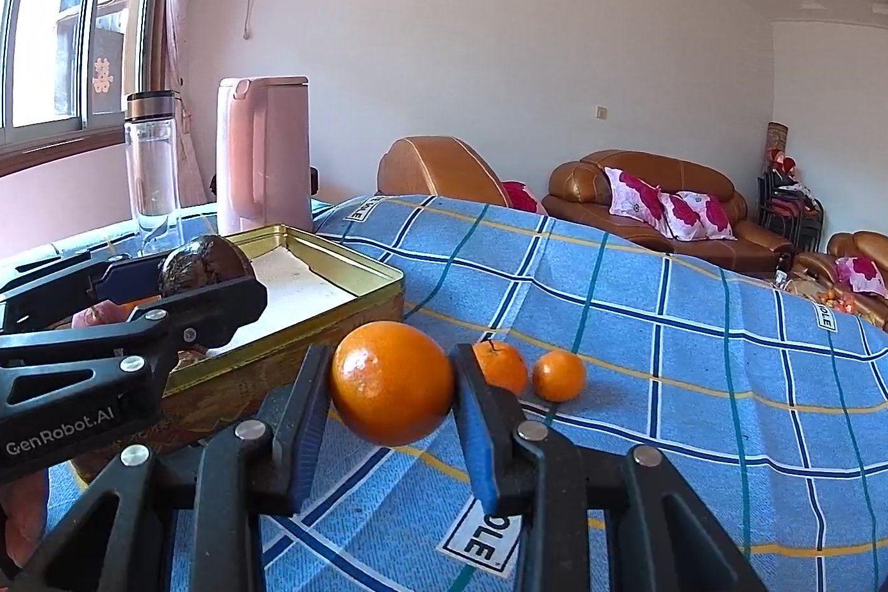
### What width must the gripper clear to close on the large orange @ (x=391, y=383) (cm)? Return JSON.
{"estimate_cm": 3.3}

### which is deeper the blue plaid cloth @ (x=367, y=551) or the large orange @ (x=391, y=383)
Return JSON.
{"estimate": "blue plaid cloth"}

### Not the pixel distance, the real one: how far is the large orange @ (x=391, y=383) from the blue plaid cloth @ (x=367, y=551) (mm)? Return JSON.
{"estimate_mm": 116}

